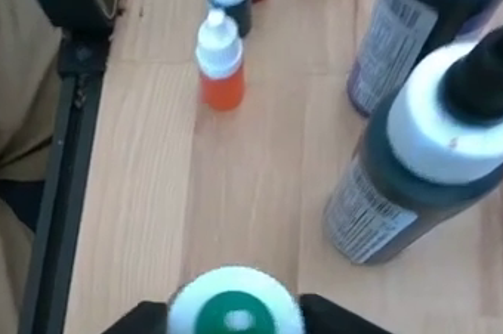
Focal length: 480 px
Prompt: the depth at the white cap at (219,50)?
Response: 17.4 centimeters

Prompt: How long does the white cap at (219,50) measure from end to end?
Response: 2.4 centimeters

Prompt: width check, the white cap at (219,50) vs 3.3 centimeters: is it wider
True or false?
Response: false

